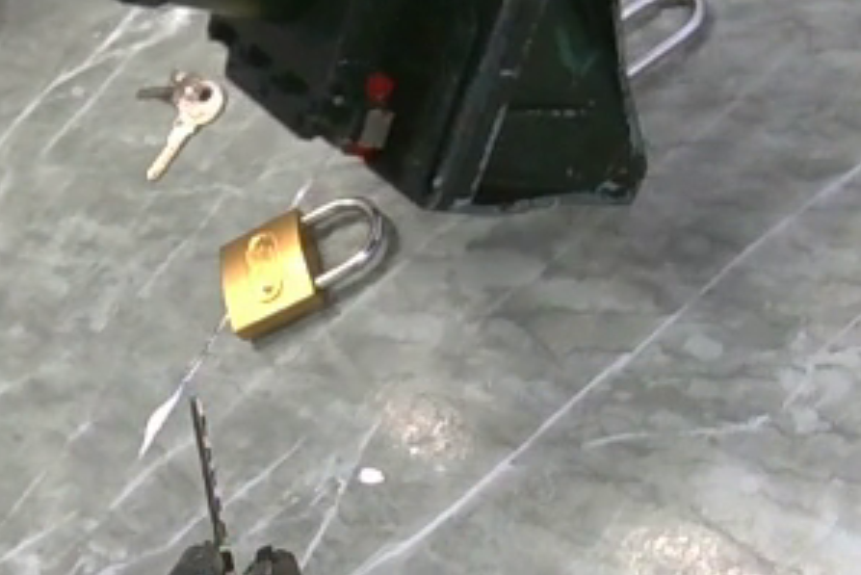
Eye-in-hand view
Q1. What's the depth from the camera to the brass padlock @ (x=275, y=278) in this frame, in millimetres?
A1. 367 mm

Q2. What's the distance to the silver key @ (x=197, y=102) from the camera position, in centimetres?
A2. 43.5 cm

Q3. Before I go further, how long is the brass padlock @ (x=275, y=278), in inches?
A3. 2.2 in

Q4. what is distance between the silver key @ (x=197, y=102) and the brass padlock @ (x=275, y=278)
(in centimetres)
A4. 10.7 cm

